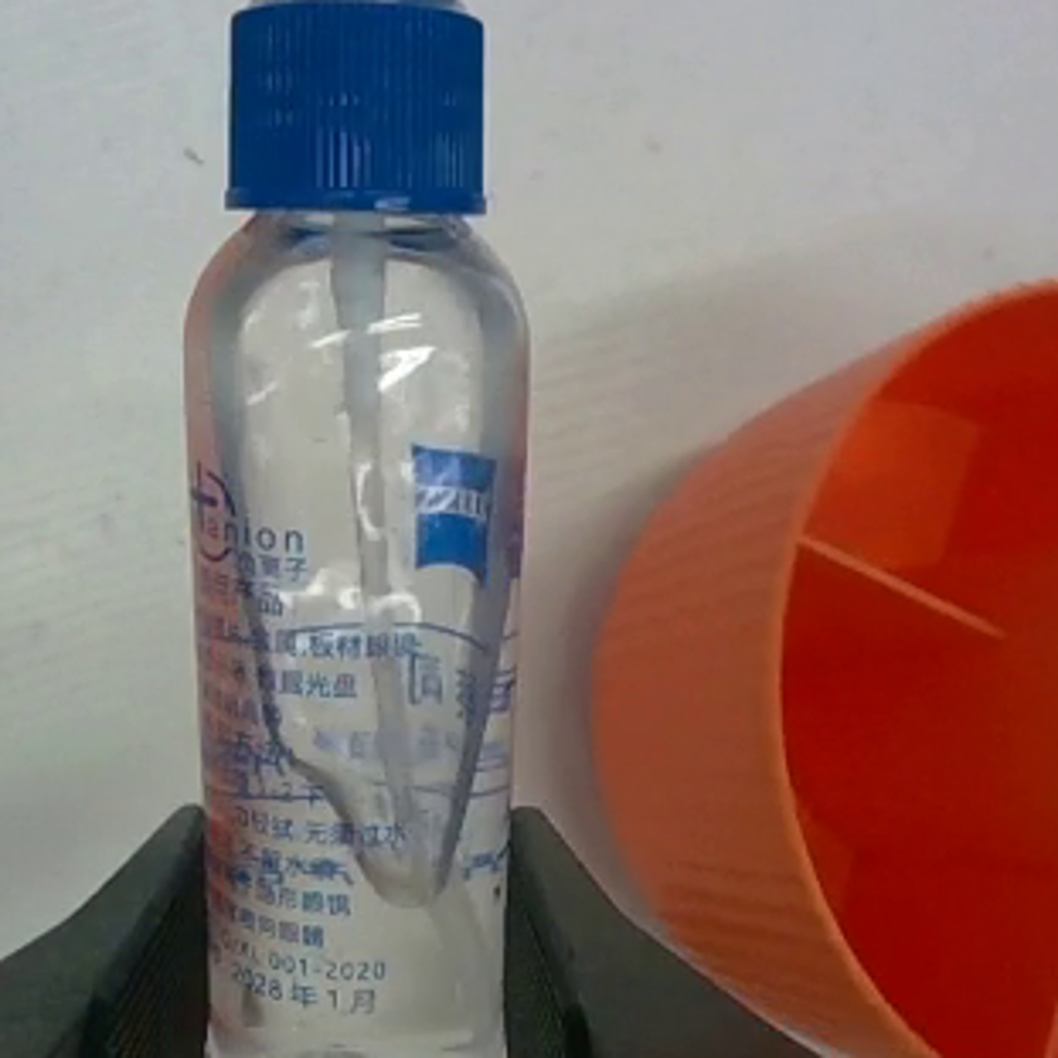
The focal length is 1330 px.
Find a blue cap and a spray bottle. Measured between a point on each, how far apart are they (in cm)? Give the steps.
Blue cap: pixel (358, 49), depth ≈ 10.7 cm
Spray bottle: pixel (358, 338), depth ≈ 11.1 cm
Offset in the image plane ≈ 2.3 cm
Depth offset = 11.1 - 10.7 = 0.4 cm
Distance = √(offset in the image plane² + depth offset²) = √(2.3² + 0.4²) = 2.3 cm
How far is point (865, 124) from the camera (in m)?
0.329
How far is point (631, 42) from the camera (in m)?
0.314
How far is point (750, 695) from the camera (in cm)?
20.9
